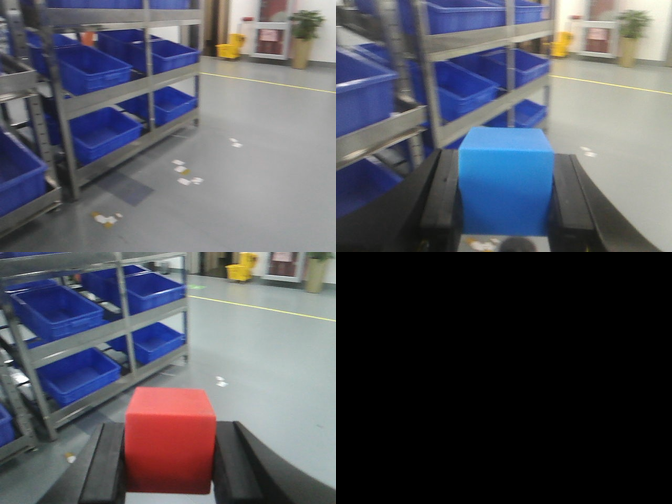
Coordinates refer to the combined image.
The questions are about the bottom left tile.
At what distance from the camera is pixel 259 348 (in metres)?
2.490

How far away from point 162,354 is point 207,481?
1.945 metres

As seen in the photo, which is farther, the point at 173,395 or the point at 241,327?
the point at 241,327

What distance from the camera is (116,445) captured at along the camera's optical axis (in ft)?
0.328

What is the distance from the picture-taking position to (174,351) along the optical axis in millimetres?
2121

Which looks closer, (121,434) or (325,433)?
(121,434)

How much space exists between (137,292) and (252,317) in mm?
1945

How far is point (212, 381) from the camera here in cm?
208.5

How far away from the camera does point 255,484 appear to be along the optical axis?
0.083 m

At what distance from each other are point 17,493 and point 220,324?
267.2cm

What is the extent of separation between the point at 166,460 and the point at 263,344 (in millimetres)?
2638

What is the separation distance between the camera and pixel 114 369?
170.5cm

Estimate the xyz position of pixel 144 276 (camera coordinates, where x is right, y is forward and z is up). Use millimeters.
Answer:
(-179, 2000, 711)

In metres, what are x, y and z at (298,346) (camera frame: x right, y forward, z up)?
(1.268, 2.567, 0.214)

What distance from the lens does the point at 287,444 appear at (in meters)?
1.486

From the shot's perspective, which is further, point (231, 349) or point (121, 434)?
point (231, 349)

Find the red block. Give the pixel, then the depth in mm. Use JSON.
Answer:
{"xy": [170, 437], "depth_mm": 97}

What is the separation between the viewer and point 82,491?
0.074m
